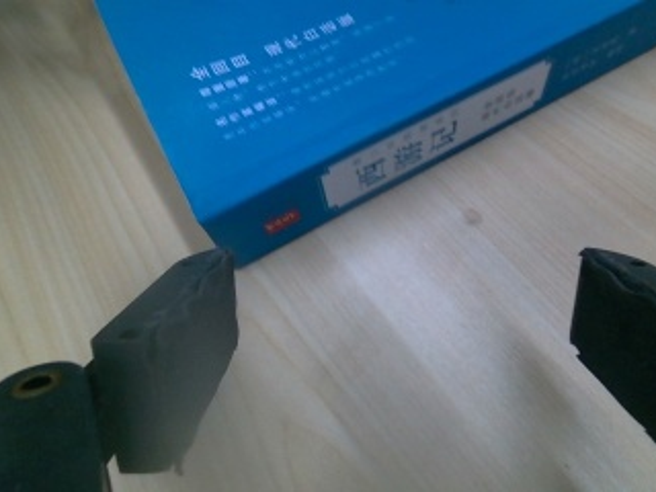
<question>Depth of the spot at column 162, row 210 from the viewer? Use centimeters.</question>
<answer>16.3 centimeters</answer>
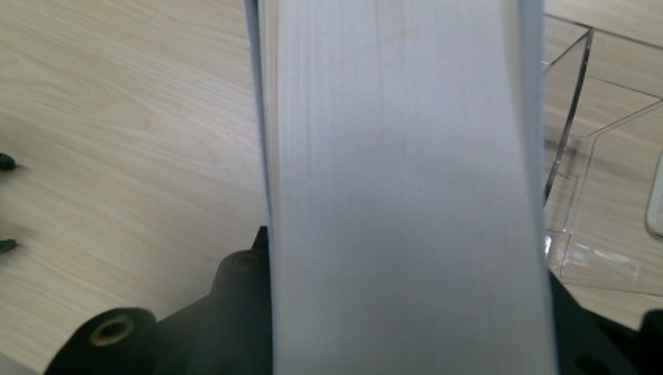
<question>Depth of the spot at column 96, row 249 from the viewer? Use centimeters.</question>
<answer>32.2 centimeters</answer>
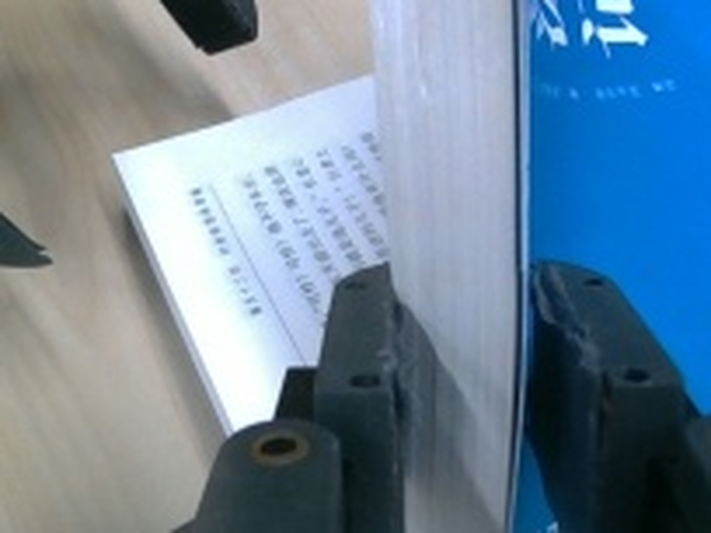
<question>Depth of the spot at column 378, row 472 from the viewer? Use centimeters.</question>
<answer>7.7 centimeters</answer>
